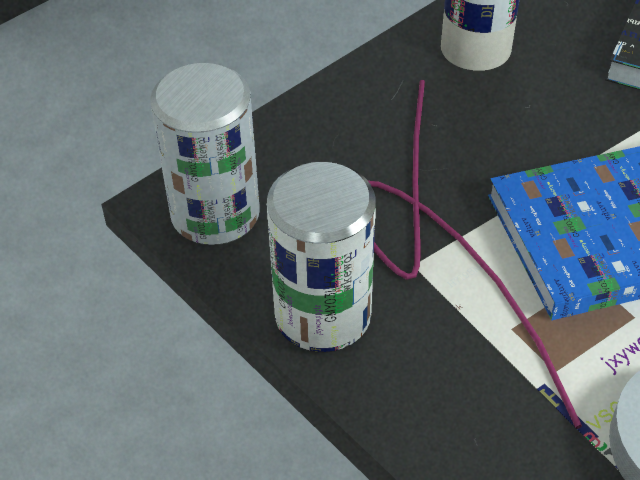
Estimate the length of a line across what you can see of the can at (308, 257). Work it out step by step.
True size ≈ 6.3 cm
Edges: (271, 257), (373, 257)
Size in pixels = 373 − 271 = 102 px
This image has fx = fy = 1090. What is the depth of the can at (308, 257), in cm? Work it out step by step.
Distance from the camera = focal length × true size / size in pixels = 1090 × 6.3 / 102 = 67.3 cm
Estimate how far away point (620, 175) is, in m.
0.81
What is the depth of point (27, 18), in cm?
234.1
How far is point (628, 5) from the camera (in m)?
0.97
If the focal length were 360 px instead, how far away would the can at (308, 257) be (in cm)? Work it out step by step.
Distance from the camera = focal length × true size / size in pixels = 360 × 6.3 / 102 = 22.2 cm
